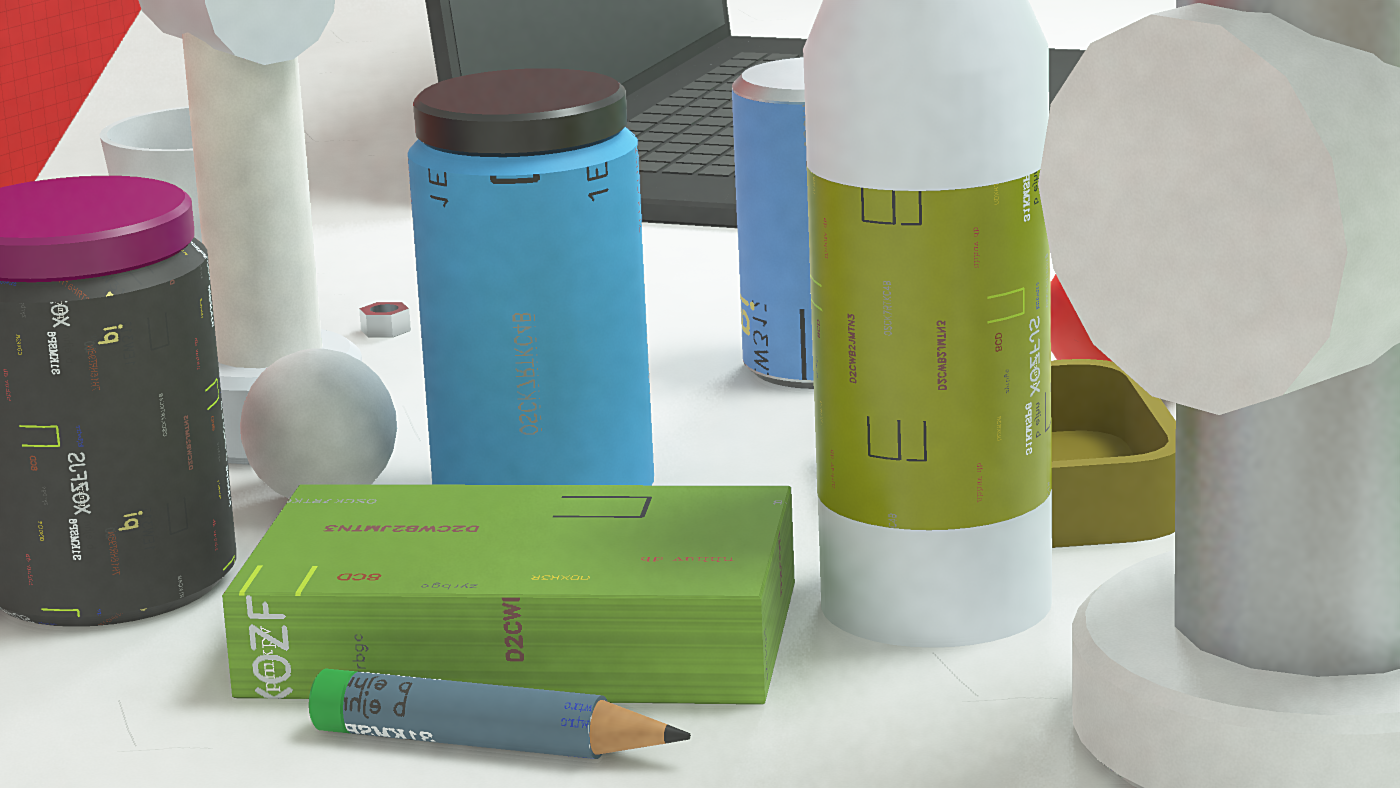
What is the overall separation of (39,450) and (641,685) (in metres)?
0.216

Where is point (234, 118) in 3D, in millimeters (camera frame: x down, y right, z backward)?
(-102, -172, -1143)

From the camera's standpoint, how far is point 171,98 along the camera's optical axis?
5.838ft

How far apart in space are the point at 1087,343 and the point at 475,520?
0.948 ft

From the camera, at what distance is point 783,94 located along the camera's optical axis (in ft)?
3.921

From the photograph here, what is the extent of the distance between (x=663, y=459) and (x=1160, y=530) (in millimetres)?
199

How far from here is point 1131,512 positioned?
1.058m

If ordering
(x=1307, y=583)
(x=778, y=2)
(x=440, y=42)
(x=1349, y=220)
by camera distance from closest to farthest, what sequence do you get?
1. (x=1349, y=220)
2. (x=1307, y=583)
3. (x=440, y=42)
4. (x=778, y=2)

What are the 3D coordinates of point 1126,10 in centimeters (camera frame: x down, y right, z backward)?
(-23.5, 26.2, -189.8)

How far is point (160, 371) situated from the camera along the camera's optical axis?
3.309 ft

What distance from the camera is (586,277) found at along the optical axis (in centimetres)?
106.5

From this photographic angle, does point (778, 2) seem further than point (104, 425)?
Yes

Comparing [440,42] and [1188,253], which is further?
[440,42]

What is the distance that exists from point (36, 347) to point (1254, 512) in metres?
0.394

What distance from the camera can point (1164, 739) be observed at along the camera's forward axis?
33.93 inches

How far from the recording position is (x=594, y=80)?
108.9cm

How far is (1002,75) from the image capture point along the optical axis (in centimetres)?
93.0
